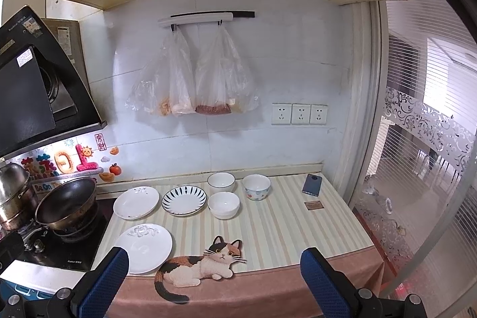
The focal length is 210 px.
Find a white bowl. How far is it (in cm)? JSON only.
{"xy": [224, 204], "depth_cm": 78.6}
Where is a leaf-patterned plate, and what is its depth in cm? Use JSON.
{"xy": [185, 199], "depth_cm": 86.5}
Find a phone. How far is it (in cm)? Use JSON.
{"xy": [311, 187], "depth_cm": 86.3}
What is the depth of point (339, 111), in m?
0.789
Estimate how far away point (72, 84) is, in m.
0.517
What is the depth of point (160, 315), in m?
0.533
